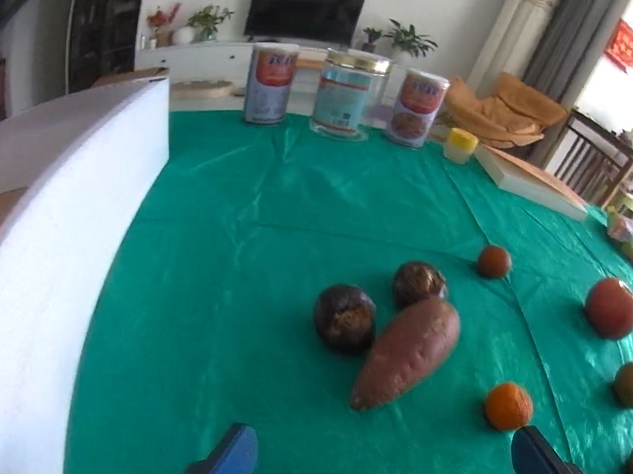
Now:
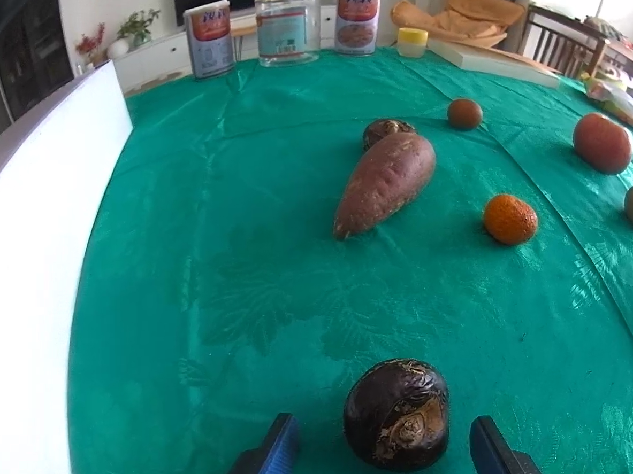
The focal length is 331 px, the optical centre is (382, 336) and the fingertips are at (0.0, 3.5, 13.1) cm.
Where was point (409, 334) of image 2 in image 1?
out of view
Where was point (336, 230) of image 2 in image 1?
[353, 401]
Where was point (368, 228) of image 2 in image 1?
[383, 404]
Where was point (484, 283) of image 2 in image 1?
[470, 468]
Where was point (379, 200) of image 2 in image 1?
[400, 383]
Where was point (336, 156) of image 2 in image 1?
[364, 290]
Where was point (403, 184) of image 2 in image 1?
[425, 367]
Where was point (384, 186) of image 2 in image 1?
[408, 370]
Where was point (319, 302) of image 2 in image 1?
[325, 465]
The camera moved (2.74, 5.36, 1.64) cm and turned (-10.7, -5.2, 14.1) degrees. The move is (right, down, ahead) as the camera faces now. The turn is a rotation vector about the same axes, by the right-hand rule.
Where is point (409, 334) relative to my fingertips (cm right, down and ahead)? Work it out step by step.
Match in image 1: out of view, so can't triangulate
Depth by eye ≈ 14.5 cm
Right of the camera = (x - centre x) * depth / focal length = (409 - 382) * 14.5 / 331 = 1.2 cm
Down from the camera = (y - centre y) * depth / focal length = (334 - 336) * 14.5 / 331 = -0.1 cm
Offset = (right, down, depth) - fingertips = (1.2, -0.1, 14.5) - (0.0, 3.5, 13.1) = (1.2, -3.6, 1.4) cm
Between the fingers? no
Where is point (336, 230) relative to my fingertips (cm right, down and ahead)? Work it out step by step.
Match in image 1: (353, 401)
Lens distortion: small
Corrected for the turn = (353, 401) rotated by (10.7, 5.2, -14.1) degrees = (392, 340)
Disparity in y = 340 - 230 = 110 px
Pixels from centre = 340 - 336 = 4 px
Depth = (focal length * move down - pixels from centre * move ahead) / disparity = (331 * 5.36 - 4 * 1.64) / 110 = (1774.16 - 6.56) / 110 = 1767.6 / 110 = 16.1 cm
Right of the camera ≈ -2.3 cm
Down from the camera ≈ -5.3 cm
Offset = (right, down, depth) - fingertips = (-2.3, -5.3, 16.1) - (0.0, 3.5, 13.1) = (-2.3, -8.8, 3.0) cm
Between the fingers? no
